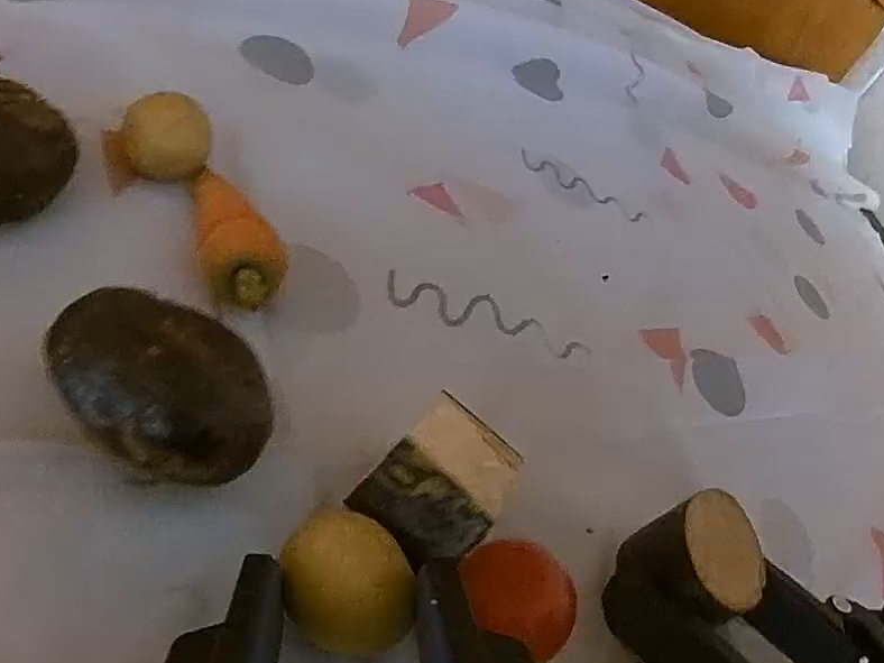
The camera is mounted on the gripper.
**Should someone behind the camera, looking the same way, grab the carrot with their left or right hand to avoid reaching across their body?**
left

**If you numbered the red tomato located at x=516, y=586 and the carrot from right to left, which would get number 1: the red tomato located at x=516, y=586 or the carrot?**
the red tomato

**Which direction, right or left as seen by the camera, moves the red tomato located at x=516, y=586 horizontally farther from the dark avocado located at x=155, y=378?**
right

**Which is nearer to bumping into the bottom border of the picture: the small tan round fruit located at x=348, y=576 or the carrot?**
the small tan round fruit

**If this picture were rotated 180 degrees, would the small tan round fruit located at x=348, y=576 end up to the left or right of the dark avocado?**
left

